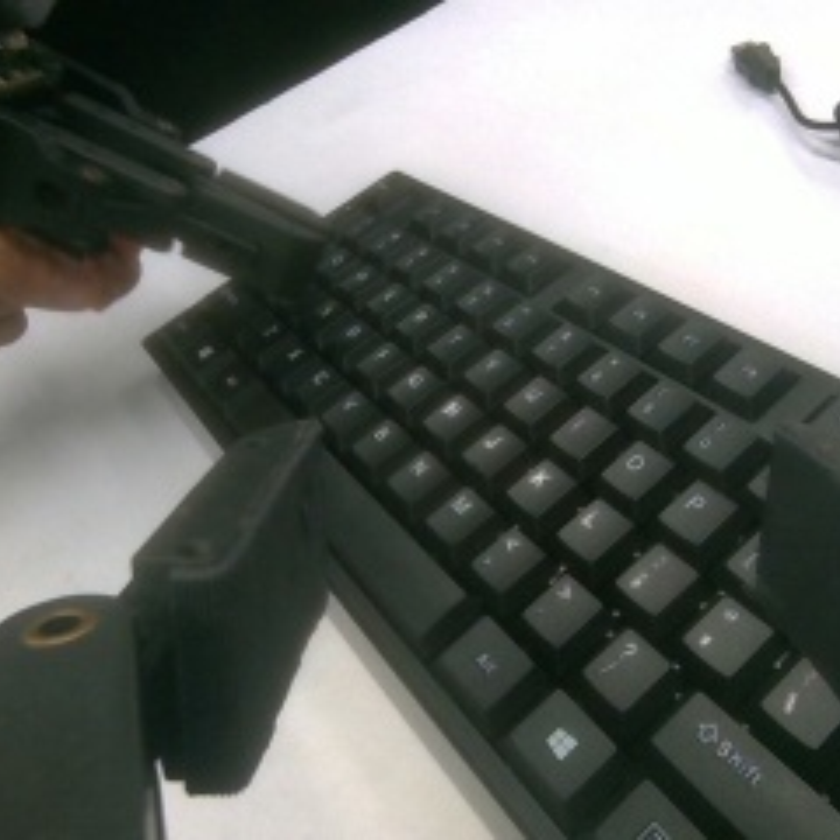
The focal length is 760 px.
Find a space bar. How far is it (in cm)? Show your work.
Pixel: (421, 603)
Opposite edges: (358, 583), (407, 533)
Apparent size = √((407 - 358)² + (583 - 533)²) = 70 px
Physical size ≈ 1.7 cm
Distance from the camera = focal length × physical size / apparent size = 760 × 1.7 / 70 = 18.5 cm
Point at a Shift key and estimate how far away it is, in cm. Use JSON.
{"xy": [726, 771], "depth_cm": 13.6}
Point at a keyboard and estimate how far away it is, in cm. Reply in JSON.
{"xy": [551, 411], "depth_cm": 20.5}
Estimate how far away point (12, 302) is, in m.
0.240
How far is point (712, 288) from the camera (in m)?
0.255
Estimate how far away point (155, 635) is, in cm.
6.8
